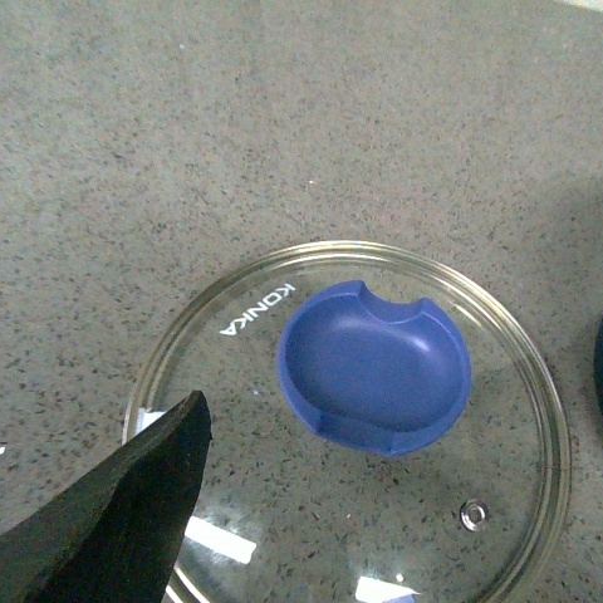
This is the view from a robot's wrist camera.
Q: Please report the up or down distance, in the wrist camera image, between the gripper's pointing line and the lid @ (303, 518). Roughly is fine. Don't use digits.
A: Eighty-one millimetres down
Q: By how much should the gripper move forward to bring its tips level with the lid @ (303, 518)? Roughly is fine. Don't use digits.
A: Thirty-seven millimetres
Q: How far does the lid @ (303, 518) sit to either side of the jaws? Roughly is fine. Don't use digits.
A: Twenty-eight millimetres left
